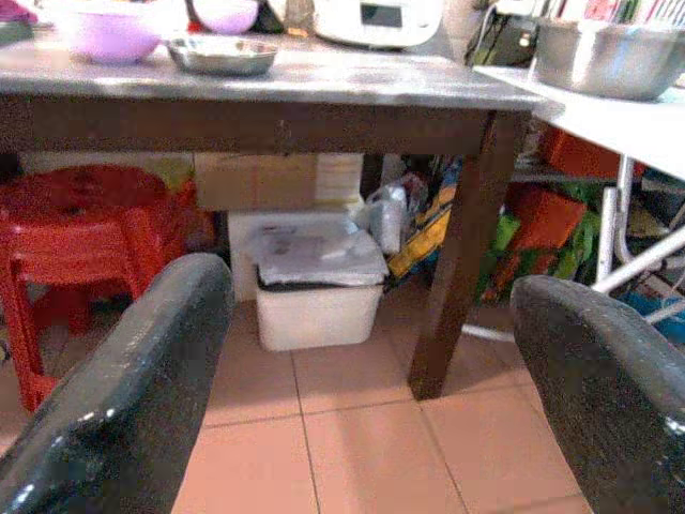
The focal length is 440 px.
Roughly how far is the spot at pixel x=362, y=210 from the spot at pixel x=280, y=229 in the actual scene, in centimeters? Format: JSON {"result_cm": 23.5}
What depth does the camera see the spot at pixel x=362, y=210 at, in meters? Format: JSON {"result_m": 1.228}
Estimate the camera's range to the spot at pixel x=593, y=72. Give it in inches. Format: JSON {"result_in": 28.2}
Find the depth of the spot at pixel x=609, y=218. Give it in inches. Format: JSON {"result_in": 34.2}
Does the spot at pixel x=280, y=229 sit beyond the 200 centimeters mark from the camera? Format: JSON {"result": false}
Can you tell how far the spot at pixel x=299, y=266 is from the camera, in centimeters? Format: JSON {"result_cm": 104.2}
